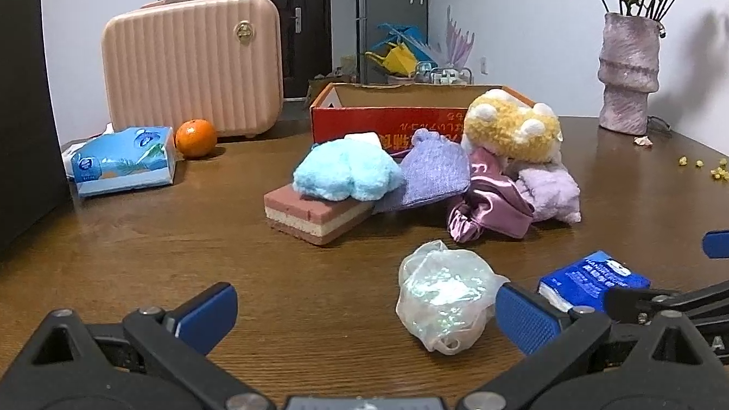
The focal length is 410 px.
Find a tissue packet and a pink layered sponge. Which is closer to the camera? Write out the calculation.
Tissue packet: at (122, 163), depth ≈ 43.1 cm
Pink layered sponge: at (315, 213), depth ≈ 33.0 cm
Compare the depths: 33.0 < 43.1
Closer: pink layered sponge
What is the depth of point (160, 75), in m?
0.574
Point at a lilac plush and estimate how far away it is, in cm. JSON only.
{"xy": [549, 190], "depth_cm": 35.2}
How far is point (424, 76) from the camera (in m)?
2.277
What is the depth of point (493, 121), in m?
0.382
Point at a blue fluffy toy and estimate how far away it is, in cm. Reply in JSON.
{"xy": [345, 174], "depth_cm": 33.7}
